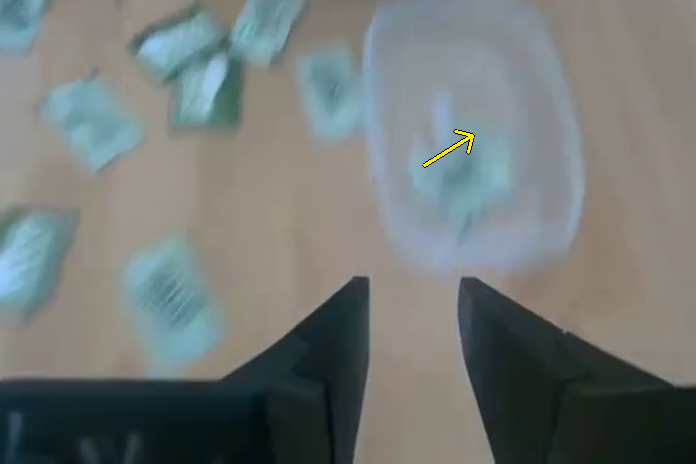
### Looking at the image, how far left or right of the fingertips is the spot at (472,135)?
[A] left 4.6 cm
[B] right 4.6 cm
B

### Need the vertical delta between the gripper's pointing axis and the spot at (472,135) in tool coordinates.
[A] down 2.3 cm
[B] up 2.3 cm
B

